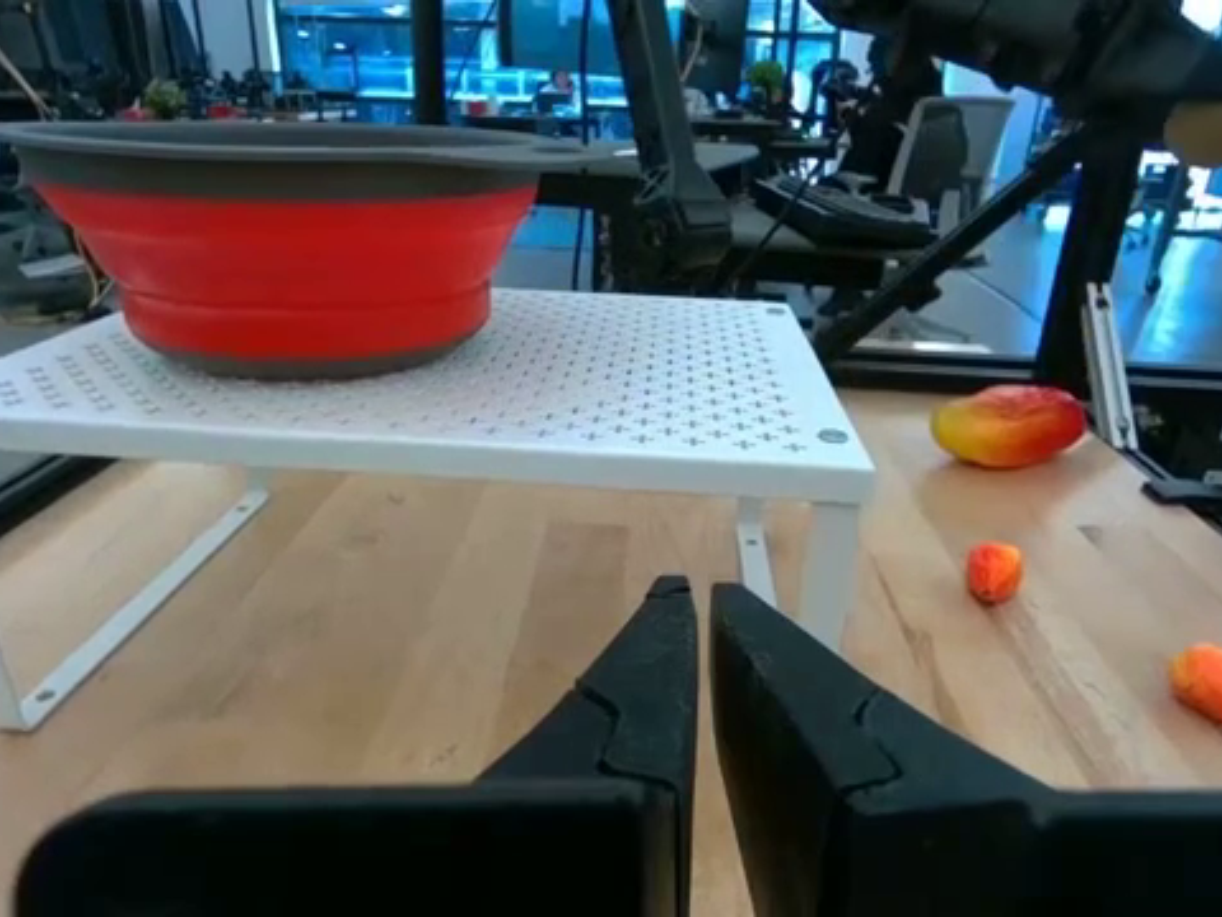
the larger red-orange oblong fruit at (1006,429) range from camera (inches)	22.6
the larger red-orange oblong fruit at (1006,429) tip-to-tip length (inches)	4.4
